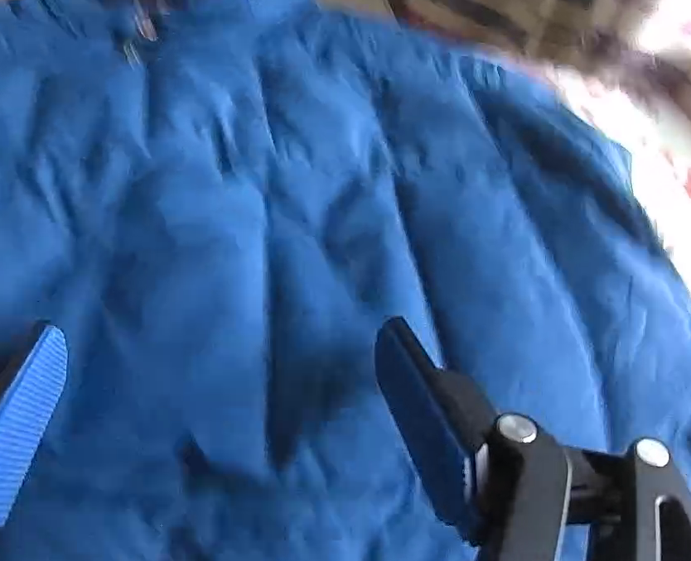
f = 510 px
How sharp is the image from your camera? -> The image is somewhat blurry, and a patch near the upper right is very bright.
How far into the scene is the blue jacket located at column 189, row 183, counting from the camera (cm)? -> Roughly 16.7 centimetres.
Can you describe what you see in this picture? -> Two gripper fingers are held over a puffy blue quilted jacket that fills most of the view, with a blurry patterned background at the top and right.
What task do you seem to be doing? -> Handling or folding a garment
